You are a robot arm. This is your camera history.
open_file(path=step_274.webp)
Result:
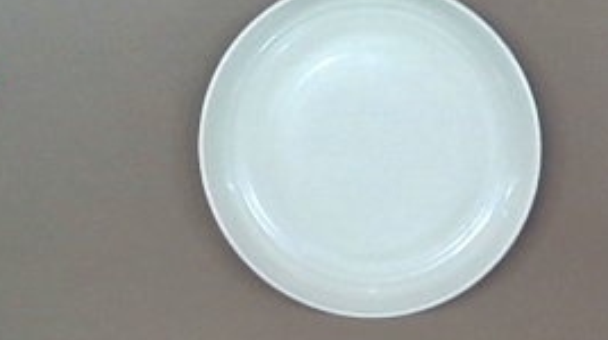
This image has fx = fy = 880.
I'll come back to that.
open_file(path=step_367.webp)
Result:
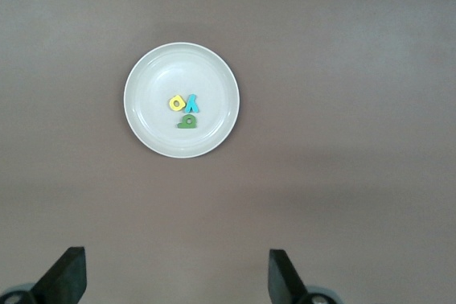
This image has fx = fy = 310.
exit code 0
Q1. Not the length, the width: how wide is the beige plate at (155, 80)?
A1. 20.0 centimeters

